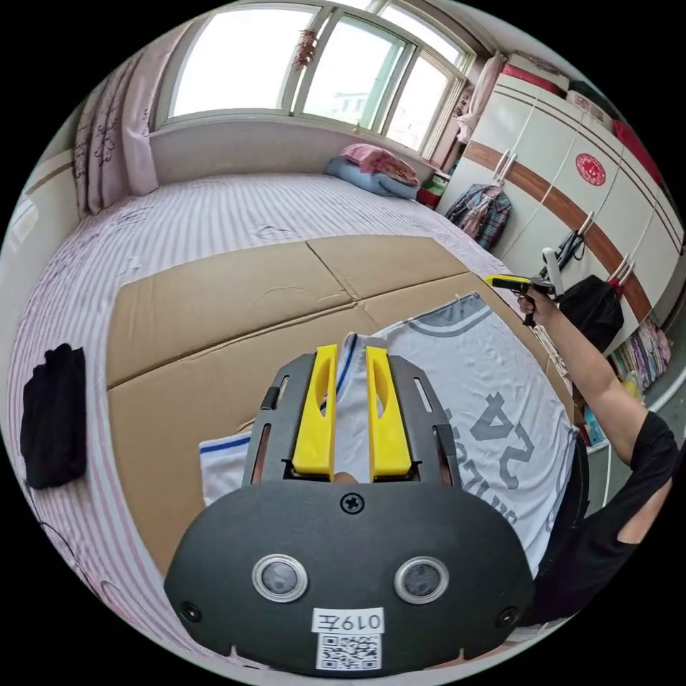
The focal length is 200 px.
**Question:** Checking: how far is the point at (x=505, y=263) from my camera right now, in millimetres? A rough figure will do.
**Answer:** 2288 mm

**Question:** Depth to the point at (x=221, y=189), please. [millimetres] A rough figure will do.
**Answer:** 1063 mm

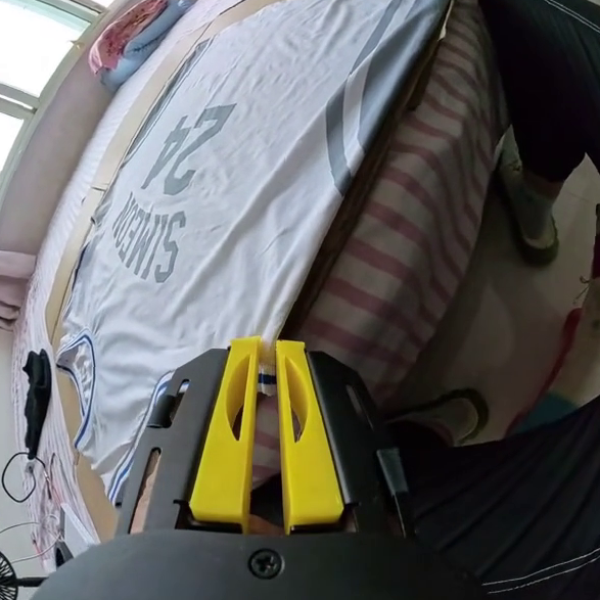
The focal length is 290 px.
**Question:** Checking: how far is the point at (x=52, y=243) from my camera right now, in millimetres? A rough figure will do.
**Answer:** 1695 mm

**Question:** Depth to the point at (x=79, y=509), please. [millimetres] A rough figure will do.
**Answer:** 536 mm

